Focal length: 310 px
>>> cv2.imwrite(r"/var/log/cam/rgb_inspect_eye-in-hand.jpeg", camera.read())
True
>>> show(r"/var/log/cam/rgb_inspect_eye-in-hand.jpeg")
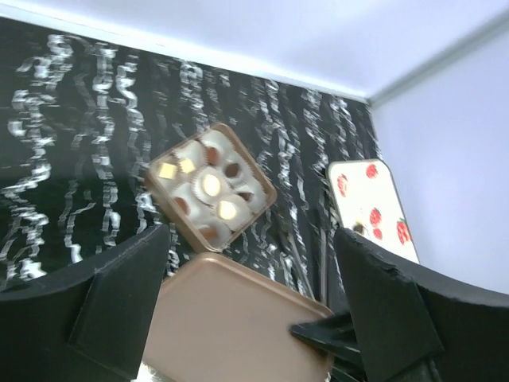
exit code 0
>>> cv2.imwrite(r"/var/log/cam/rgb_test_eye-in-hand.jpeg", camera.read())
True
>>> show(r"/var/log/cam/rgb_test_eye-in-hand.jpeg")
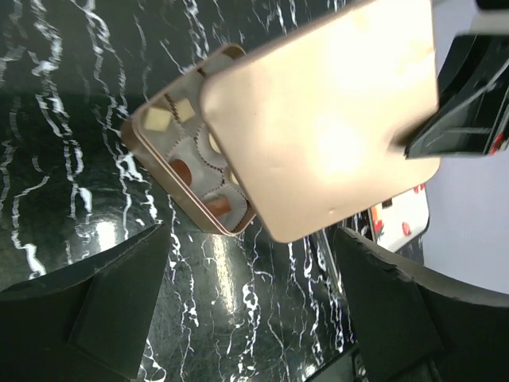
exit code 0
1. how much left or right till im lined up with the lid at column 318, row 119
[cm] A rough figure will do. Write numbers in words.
Five centimetres to the right.
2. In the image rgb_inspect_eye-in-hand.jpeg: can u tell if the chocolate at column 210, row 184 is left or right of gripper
Left.
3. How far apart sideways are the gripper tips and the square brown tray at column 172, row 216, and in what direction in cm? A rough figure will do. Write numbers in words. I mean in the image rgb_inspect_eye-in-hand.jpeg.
Fourteen centimetres to the left.
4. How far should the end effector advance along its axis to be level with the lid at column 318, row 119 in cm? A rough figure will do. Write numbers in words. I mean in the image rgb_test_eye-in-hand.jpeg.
Thirteen centimetres.
